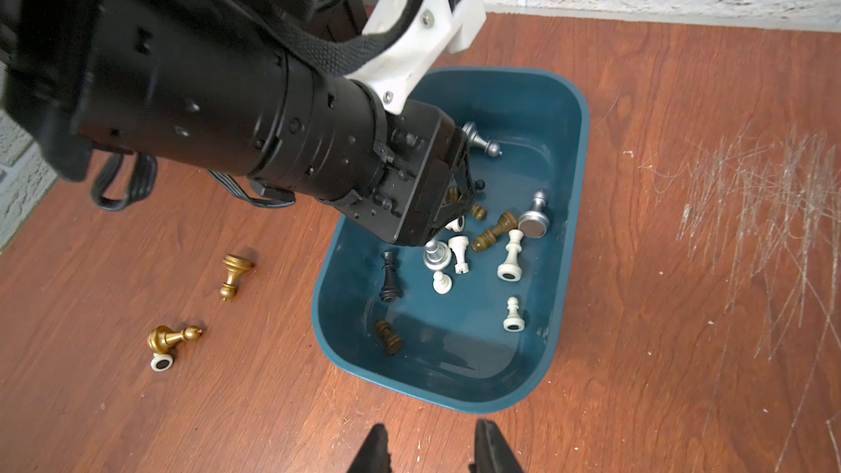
**Fingertips: closer than 60 cm to the gold pawn located at (239, 265)?**
Yes

